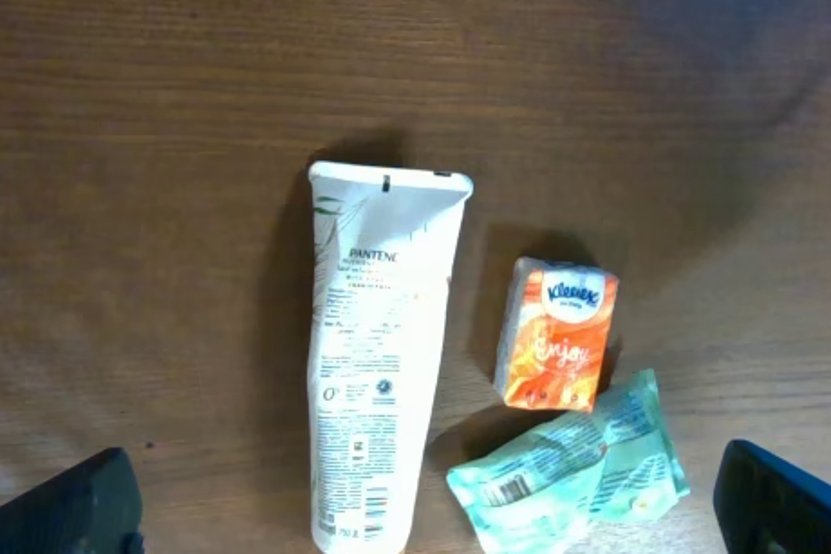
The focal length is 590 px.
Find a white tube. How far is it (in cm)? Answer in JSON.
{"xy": [387, 212], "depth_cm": 26.3}
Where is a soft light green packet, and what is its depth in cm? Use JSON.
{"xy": [588, 470], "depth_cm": 31.1}
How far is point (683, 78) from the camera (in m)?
0.31
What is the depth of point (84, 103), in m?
0.25
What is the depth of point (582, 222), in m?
0.32
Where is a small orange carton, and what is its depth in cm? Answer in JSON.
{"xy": [560, 304], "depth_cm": 29.3}
